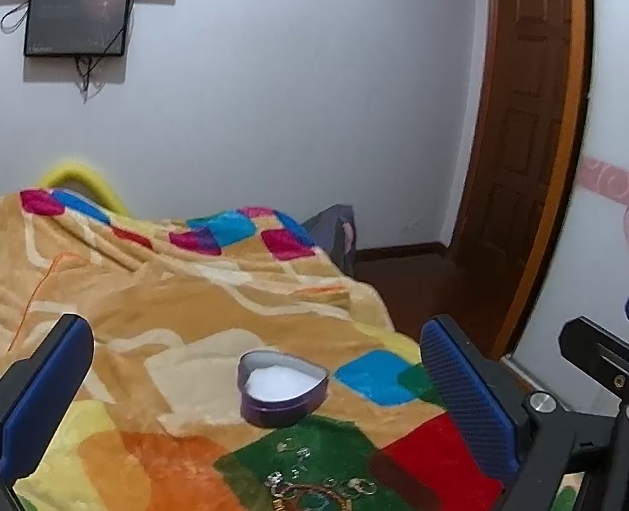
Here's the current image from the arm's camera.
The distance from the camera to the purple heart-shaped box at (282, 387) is 41 centimetres.
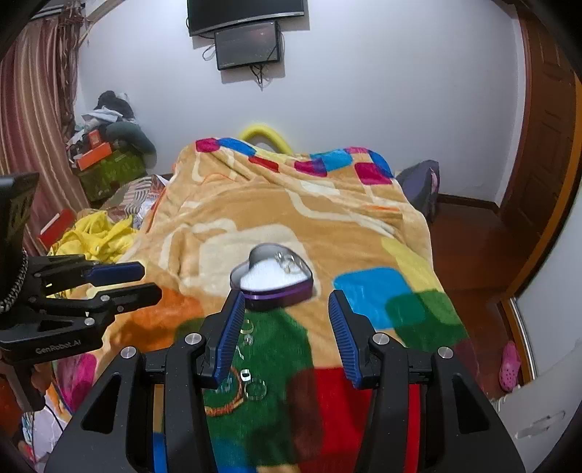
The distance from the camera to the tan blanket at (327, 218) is 40 centimetres.
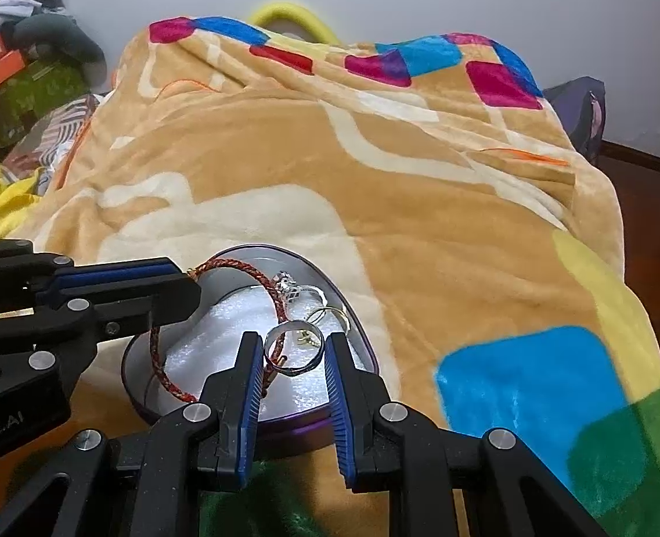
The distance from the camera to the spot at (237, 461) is 7 centimetres.
